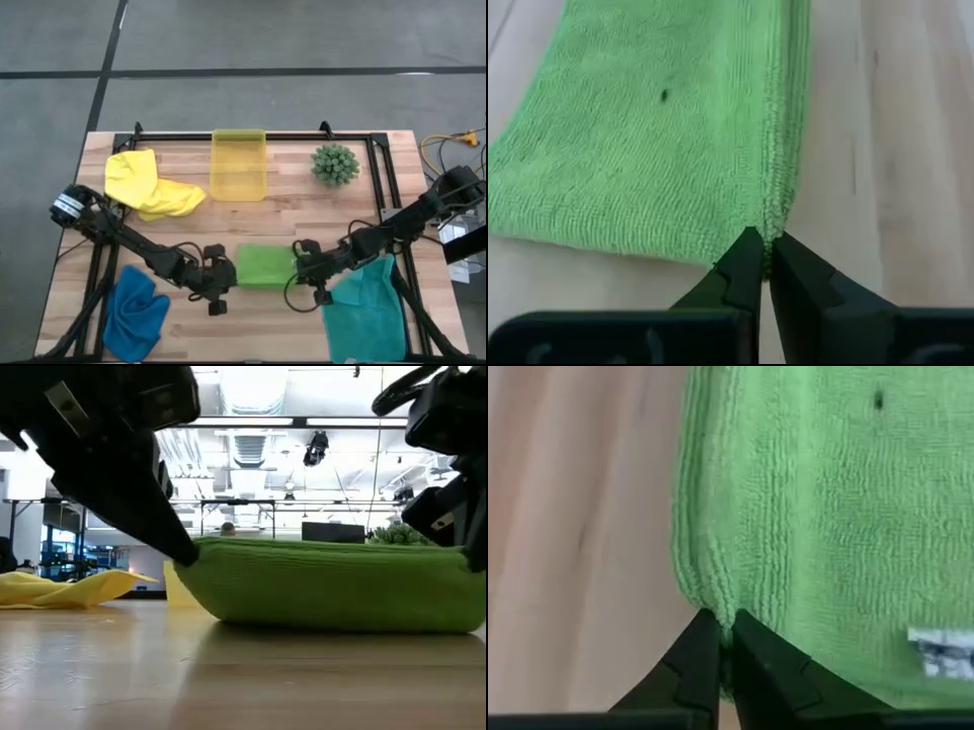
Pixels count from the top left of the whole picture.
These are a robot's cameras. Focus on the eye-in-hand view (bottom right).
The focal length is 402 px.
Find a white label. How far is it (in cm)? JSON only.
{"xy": [955, 653], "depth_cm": 12.7}
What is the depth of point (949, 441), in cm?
14.6
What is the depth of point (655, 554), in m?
0.165
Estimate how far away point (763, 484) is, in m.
0.143
